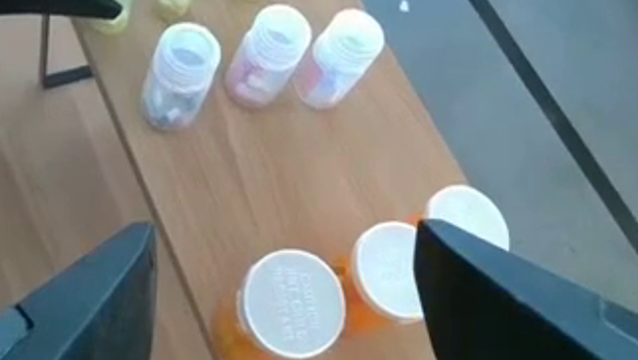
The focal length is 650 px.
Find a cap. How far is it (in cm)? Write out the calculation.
Location: (291, 293)
Opposite edges: (253, 265), (332, 343)
Span in the image = sqrt((332 - 253)^2 + (343 - 265)^2) = 111 px
Actual span: about 4.6 cm
Depth = focal length * actual span / span in the image = 650 * 4.6 / 111 = 26.9 cm
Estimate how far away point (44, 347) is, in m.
0.064
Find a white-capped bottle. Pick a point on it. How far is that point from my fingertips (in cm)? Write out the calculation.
Where the fingertips would meet: at (298, 244), depth: about 10.9 cm
White-capped bottle: at (277, 38), depth: about 34.1 cm
Ahead = object depth - fingertip depth = 34.1 - 10.9 = 23.2 cm
Right of the fingertips: about 1.1 cm
Down from the fingertips: about -6.9 cm
Straight-line distance = sqrt(ahead^2 + right^2 + down^2) = sqrt(23.2^2 + 1.1^2 + (-6.9)^2) = 24.2 cm
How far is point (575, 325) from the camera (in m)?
0.069
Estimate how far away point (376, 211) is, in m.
0.381
